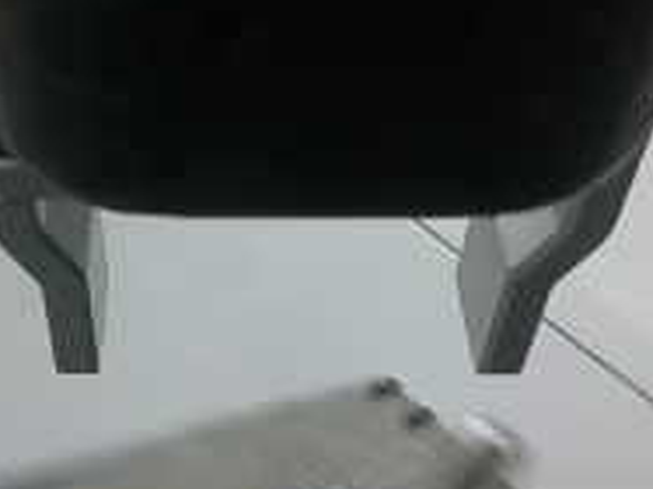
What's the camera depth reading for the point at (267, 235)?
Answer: Around 1.30 m
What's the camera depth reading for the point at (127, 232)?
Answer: Around 1.38 m
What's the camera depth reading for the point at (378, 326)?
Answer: Around 1.24 m
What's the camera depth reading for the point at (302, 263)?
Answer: Around 1.28 m
